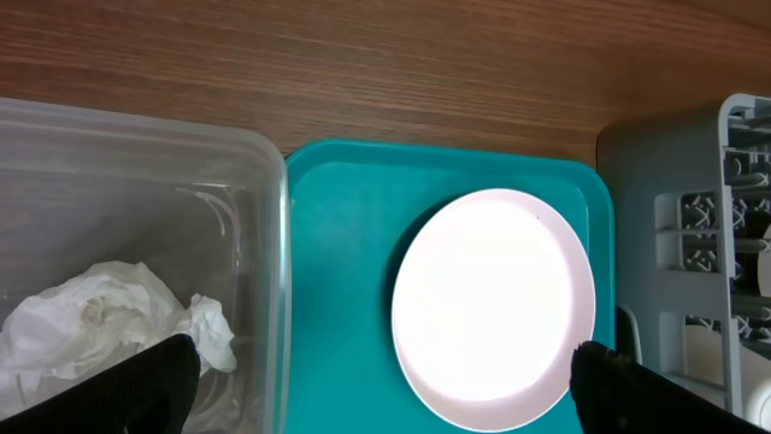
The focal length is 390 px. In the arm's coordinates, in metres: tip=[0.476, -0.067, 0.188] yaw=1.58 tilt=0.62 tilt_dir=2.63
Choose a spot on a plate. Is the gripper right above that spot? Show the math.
Plate: at (494, 301)
Spot straight below the gripper: (293, 284)
Gap right in the picture ~ 0.164 m
Gap up in the picture ~ -0.018 m
Picture right, in the arm's axes = (cos(yaw), sin(yaw)) = (cos(1.58), sin(1.58)) = (-0.009, 1.000)
Picture up, in the arm's axes = (-sin(yaw), cos(yaw)) = (-1.000, -0.009)
Move = gap right * picture right + gap up * picture up = 0.164 * (-0.009, 1.000) + (-0.018) * (-1.000, -0.009) = (0.017, 0.164) m
Target = tip + move = (0.476, -0.067) + (0.017, 0.164) = (0.493, 0.097) m
Length of the move = sqrt(0.017**2 + 0.164**2) = 0.165 m
Lined up (within 0.02 m)? 0.165 >= 0.02, so no
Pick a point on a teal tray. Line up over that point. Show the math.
Teal tray: at (370, 188)
Spot straight below the gripper: (293, 284)
Gap right in the picture ~ 0.056 m
Gap up in the picture ~ 0.071 m
Picture right, in the arm's axes = (cos(yaw), sin(yaw)) = (cos(1.58), sin(1.58)) = (-0.009, 1.000)
Picture up, in the arm's axes = (-sin(yaw), cos(yaw)) = (-1.000, -0.009)
Move = gap right * picture right + gap up * picture up = 0.056 * (-0.009, 1.000) + 0.071 * (-1.000, -0.009) = (-0.072, 0.055) m
Target = tip + move = (0.476, -0.067) + (-0.072, 0.055) = (0.404, -0.012) m
Length of the move = sqrt((-0.072)**2 + 0.055**2) = 0.091 m
Lined up to begin with (within 0.02 m)? 0.091 >= 0.02, so no
